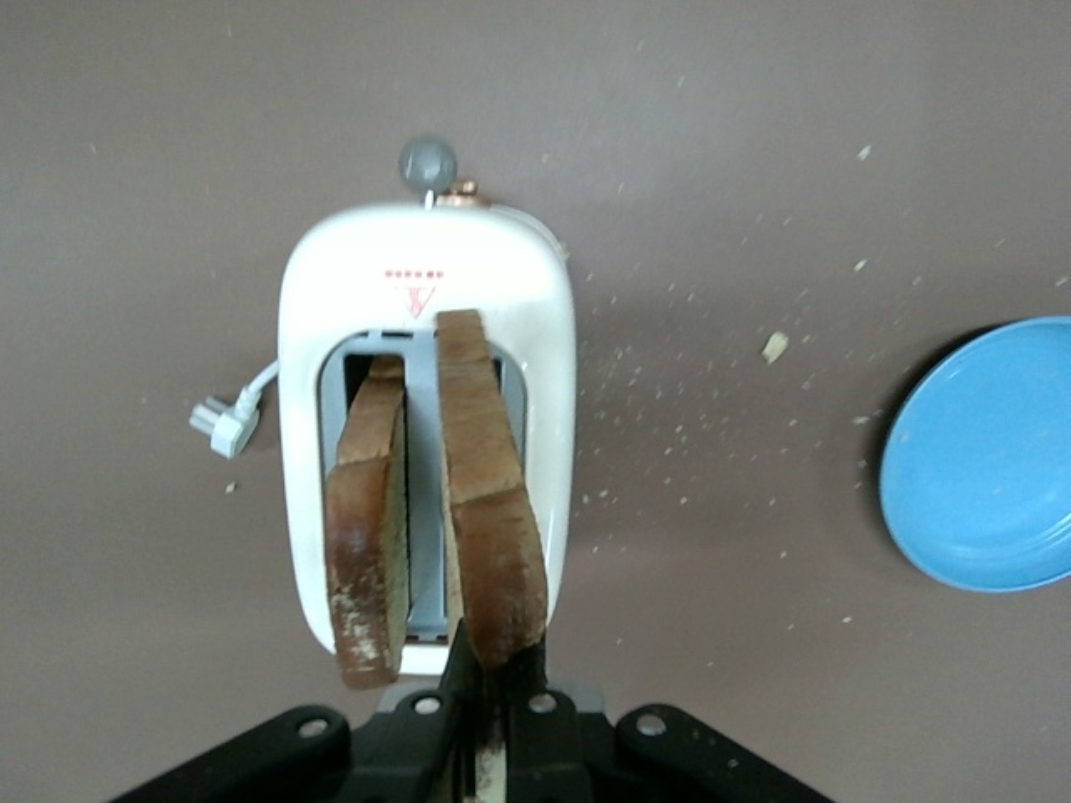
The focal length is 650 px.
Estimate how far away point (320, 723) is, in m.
0.110
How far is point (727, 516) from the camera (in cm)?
46.7
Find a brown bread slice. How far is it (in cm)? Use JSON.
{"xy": [496, 501], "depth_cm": 13.8}
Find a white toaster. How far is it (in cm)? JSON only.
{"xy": [429, 278], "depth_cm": 25.8}
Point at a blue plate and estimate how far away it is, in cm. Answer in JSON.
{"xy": [989, 460], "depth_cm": 45.5}
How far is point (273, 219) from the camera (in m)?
0.405
